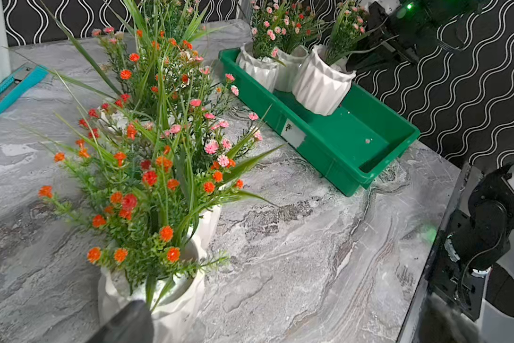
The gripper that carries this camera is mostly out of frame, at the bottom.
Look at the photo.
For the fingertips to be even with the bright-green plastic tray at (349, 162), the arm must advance 37.8 centimetres.
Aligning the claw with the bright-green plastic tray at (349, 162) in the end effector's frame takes 10.0 centimetres right and 17.1 centimetres down.
